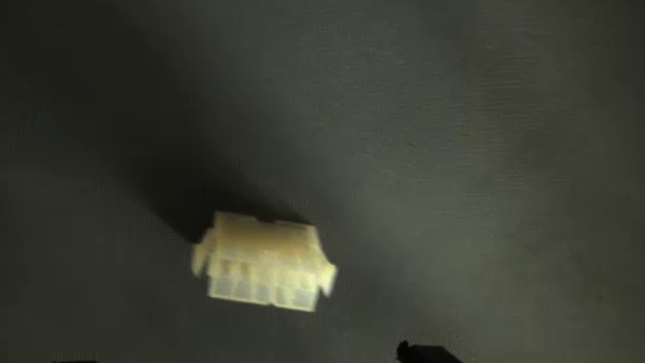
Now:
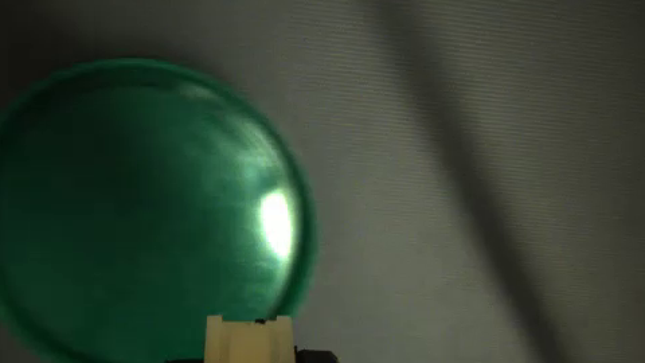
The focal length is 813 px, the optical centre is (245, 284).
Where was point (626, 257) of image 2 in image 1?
out of view
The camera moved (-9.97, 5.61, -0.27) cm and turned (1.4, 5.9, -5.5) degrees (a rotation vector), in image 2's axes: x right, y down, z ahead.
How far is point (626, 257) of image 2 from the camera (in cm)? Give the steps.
Same point in image 1: out of view, so can't triangulate
Estimated depth ~ 21.6 cm
